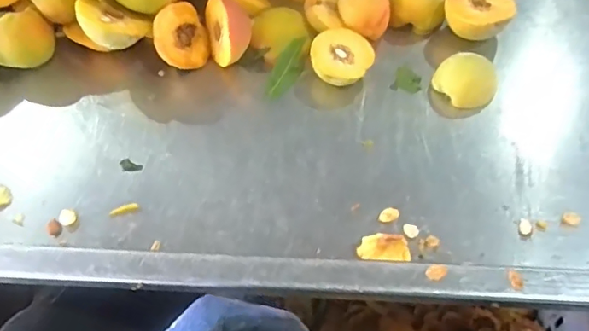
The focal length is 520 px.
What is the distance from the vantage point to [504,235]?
39.1 cm

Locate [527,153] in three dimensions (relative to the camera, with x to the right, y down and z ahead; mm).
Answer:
(201, -10, 449)

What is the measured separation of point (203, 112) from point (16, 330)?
23.4cm

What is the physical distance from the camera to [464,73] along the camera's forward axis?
0.46m

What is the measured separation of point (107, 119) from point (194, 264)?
20.4cm

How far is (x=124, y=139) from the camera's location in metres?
0.46

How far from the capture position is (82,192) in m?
0.43

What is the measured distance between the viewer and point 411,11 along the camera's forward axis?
19.76 inches

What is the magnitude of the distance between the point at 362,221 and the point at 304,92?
14.3 cm

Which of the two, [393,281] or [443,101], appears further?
[443,101]

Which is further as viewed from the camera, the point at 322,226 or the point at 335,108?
the point at 335,108

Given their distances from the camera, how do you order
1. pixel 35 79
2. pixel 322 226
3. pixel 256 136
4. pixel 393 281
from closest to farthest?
pixel 393 281 → pixel 322 226 → pixel 256 136 → pixel 35 79

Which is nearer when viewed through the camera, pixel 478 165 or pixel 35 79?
pixel 478 165

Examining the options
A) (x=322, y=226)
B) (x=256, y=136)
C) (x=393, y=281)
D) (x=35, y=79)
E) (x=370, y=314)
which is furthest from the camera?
(x=370, y=314)

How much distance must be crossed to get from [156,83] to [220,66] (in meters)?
0.07

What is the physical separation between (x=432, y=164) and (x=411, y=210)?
0.05m

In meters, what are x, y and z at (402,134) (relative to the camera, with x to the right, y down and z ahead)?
(0.094, -0.027, 0.453)

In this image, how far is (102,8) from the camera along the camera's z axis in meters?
0.47

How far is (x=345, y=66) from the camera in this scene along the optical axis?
46.7 cm

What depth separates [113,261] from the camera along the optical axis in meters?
0.34

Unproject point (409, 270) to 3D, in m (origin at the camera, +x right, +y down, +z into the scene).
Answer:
(0.072, 0.066, 0.327)

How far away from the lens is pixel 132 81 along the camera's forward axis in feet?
1.65

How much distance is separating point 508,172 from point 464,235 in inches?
2.99
